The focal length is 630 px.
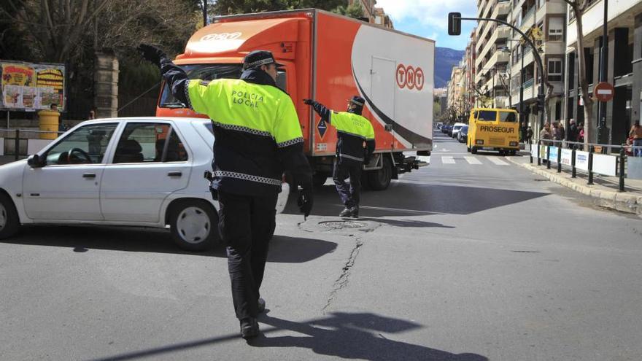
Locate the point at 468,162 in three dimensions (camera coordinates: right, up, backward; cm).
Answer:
(608, 75, -2622)

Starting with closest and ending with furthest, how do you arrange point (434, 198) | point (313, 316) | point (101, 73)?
point (313, 316) → point (434, 198) → point (101, 73)

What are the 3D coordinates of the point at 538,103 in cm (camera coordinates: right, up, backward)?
(1102, 391, -3206)

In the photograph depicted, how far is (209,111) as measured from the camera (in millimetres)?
4273

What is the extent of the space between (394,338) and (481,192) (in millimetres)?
10584

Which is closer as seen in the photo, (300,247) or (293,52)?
(300,247)

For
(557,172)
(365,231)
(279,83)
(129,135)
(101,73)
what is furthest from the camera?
(101,73)

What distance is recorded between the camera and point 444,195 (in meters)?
13.7

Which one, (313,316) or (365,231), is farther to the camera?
(365,231)

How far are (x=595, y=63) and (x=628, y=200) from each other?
23.2 metres

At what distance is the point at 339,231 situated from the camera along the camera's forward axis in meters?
8.70

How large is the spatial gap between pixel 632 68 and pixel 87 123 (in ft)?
93.4

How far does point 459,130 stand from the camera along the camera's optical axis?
2304 inches

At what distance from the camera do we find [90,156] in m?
7.33

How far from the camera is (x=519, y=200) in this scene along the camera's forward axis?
13172 millimetres

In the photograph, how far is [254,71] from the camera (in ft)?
14.1

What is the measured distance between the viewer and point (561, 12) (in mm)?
48344

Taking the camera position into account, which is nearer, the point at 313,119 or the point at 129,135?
the point at 129,135

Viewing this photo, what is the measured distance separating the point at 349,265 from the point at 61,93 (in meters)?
19.3

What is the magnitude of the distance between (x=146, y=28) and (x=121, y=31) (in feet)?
4.94

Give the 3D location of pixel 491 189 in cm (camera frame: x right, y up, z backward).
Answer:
(410, -21, -1527)

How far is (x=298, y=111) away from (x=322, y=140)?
757 mm

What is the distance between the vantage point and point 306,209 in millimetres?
4492
